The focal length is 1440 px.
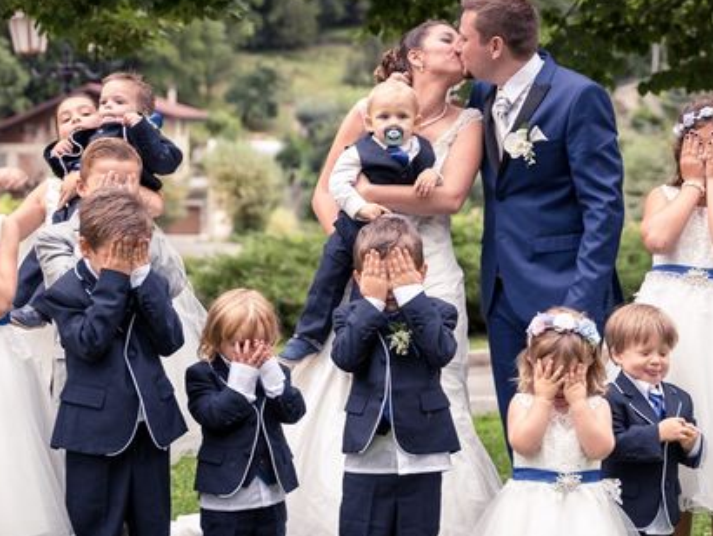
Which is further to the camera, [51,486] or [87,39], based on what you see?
[87,39]

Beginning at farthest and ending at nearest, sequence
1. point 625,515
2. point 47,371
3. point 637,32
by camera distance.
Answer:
point 637,32, point 47,371, point 625,515

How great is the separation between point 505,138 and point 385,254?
841 mm

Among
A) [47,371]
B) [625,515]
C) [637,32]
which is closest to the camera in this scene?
[625,515]

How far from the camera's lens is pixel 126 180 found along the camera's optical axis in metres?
5.36

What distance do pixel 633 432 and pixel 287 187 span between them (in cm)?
6359

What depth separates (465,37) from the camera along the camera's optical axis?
5.50 meters

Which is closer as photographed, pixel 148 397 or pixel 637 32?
pixel 148 397

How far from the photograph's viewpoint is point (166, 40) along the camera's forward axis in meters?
13.4

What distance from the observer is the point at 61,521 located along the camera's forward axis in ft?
16.3

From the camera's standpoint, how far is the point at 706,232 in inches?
215

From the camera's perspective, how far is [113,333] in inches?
195

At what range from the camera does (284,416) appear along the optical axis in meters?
5.32

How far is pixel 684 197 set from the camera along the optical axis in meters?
5.43

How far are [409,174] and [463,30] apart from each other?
1.93 ft

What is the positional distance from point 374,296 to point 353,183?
29.7 inches

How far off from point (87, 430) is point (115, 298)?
0.48 meters

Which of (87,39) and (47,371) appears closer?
(47,371)

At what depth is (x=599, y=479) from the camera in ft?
16.2

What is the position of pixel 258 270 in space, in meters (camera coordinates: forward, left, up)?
(19.61, 1.34, -0.04)

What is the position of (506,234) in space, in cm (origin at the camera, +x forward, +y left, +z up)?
(557, -58, 13)

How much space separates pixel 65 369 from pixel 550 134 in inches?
81.0

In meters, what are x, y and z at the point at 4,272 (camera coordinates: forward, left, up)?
(5.08, 1.24, -0.02)
